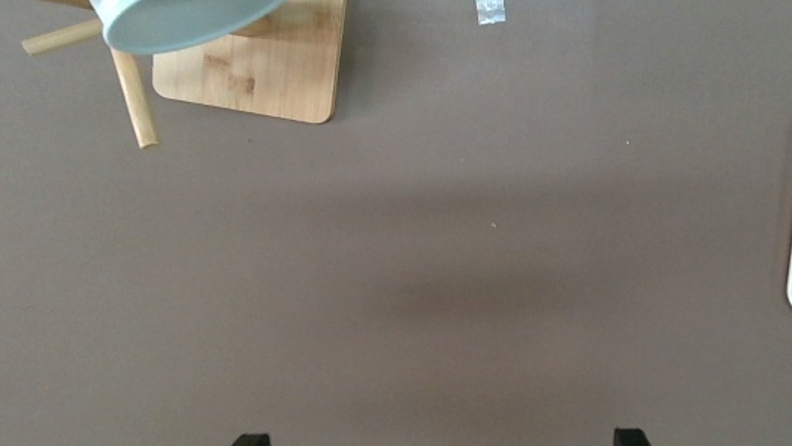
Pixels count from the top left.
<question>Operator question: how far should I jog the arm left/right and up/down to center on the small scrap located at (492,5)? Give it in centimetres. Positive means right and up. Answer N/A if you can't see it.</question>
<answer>1.8, 22.4</answer>
